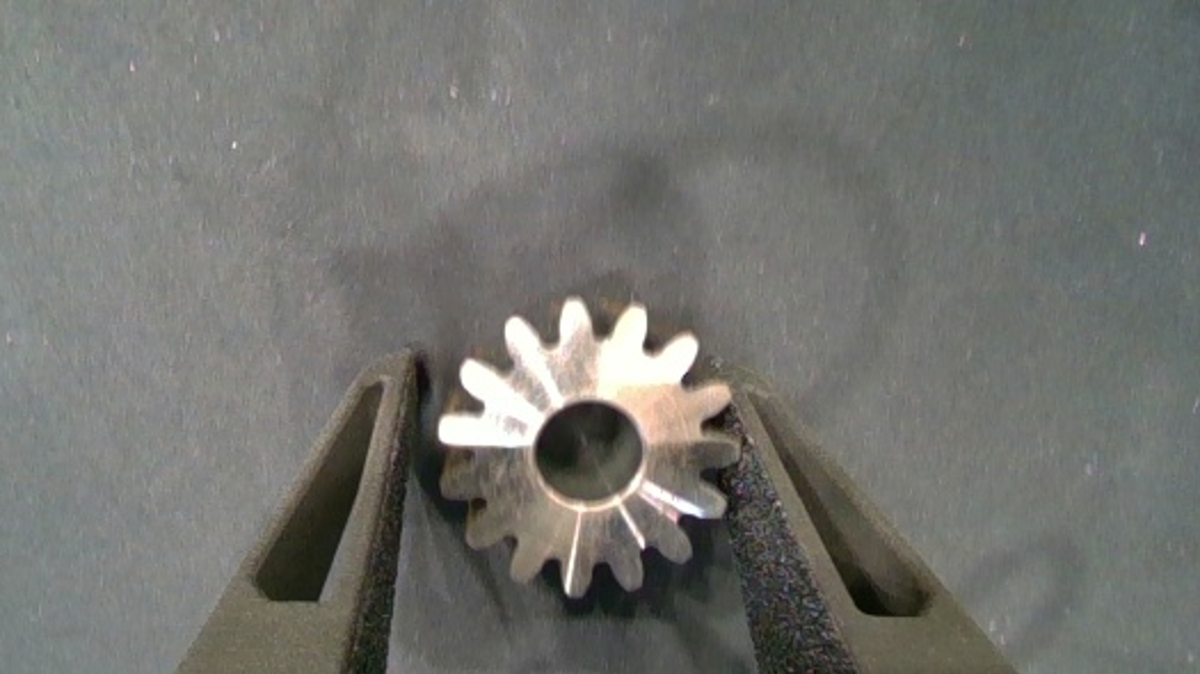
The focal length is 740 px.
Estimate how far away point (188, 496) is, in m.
0.127
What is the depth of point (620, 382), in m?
0.109
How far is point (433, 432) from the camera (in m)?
0.124
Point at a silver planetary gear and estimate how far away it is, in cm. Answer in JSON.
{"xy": [584, 446], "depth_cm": 11.6}
